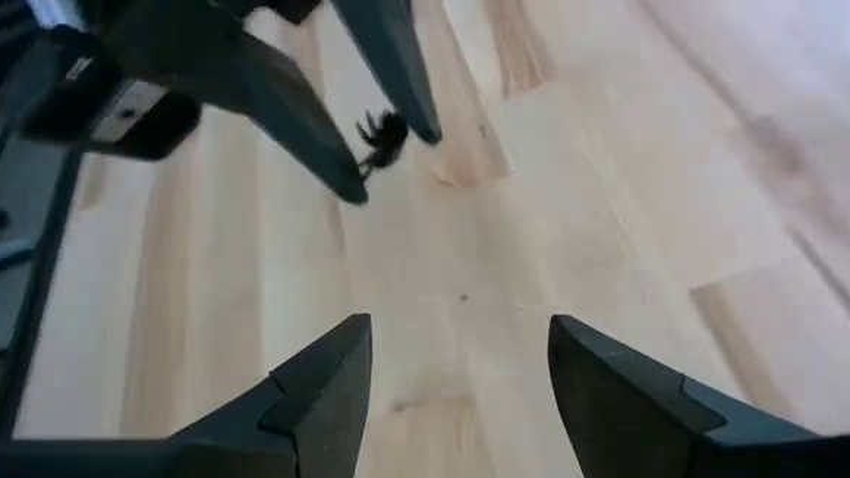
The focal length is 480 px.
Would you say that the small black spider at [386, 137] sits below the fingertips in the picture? No.
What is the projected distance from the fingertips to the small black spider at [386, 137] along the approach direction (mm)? 47mm.
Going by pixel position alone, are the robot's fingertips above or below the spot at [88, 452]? Above.
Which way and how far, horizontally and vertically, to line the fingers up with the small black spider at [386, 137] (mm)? 22mm to the left, 41mm up.
